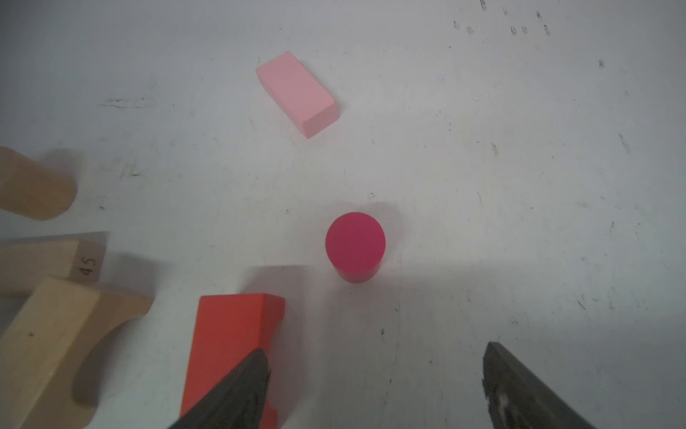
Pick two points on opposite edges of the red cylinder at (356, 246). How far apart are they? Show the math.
Physical size ≈ 3.0 cm
Edge pixels: (331, 262), (383, 230)
Apparent size = sqrt((383 - 331)^2 + (262 - 230)^2) = 61 px
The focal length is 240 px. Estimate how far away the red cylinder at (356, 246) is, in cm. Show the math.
Distance = focal length * physical size / apparent size = 240 * 3.0 / 61 = 11.8 cm
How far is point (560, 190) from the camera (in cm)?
16.5
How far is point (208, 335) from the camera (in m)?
0.102
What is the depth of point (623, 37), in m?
0.225
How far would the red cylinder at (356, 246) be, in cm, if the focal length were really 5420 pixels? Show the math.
Distance = focal length * physical size / apparent size = 5420 * 3.0 / 61 = 266.6 cm
